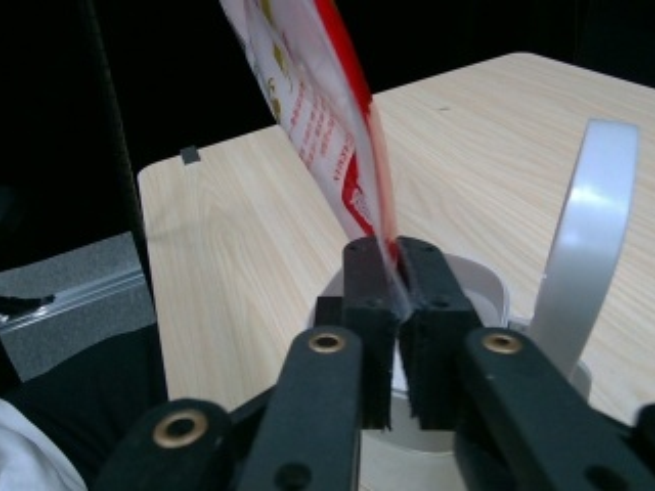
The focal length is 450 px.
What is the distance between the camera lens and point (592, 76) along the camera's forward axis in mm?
560

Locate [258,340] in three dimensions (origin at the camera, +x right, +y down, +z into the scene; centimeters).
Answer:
(-4.7, 6.6, 31.3)

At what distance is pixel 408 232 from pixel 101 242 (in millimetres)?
1441

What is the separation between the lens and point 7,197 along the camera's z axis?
417 mm

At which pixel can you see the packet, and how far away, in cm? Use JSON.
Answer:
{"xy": [326, 113], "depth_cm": 12.1}

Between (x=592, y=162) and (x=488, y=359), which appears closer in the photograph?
(x=488, y=359)

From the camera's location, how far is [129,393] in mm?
377

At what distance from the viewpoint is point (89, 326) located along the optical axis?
1.260 meters

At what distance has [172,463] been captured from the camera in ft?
0.168

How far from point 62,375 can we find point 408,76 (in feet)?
4.355

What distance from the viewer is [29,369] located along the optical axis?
117.9cm

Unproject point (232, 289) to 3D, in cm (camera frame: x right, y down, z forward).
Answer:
(-7.6, 3.5, 36.0)

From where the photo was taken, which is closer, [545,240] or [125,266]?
[545,240]

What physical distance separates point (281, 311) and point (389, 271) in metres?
0.245

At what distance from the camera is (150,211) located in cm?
47.8

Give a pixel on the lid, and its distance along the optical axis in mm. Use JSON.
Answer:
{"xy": [580, 236], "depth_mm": 91}

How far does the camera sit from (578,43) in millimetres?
1367

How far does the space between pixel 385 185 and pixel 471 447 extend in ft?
0.181

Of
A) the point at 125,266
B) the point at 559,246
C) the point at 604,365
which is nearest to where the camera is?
the point at 559,246
